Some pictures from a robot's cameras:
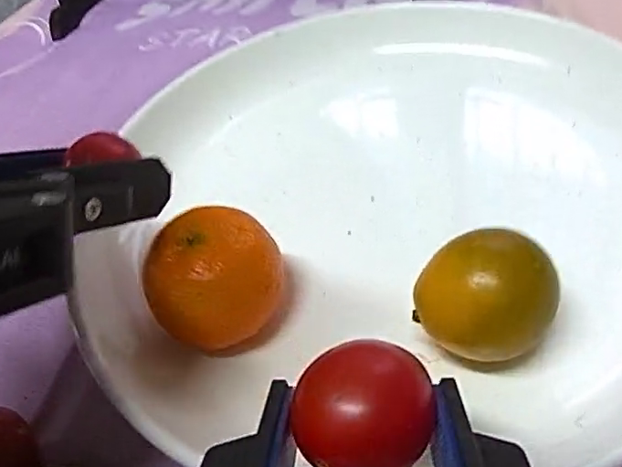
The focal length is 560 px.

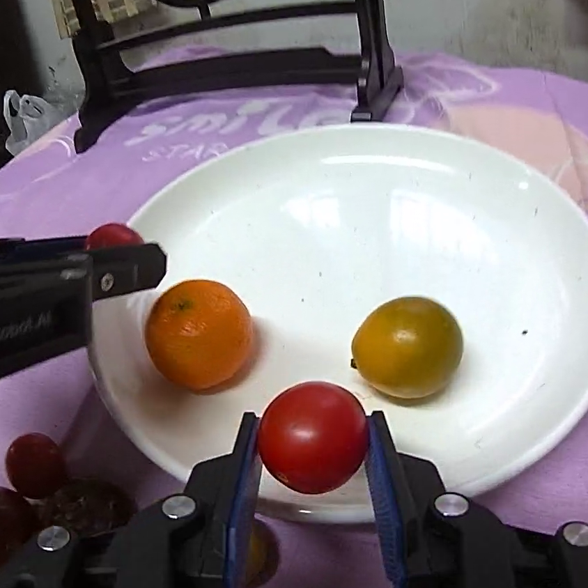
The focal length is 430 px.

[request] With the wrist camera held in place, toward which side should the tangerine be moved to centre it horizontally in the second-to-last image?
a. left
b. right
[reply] b
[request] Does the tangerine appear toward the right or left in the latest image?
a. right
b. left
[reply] b
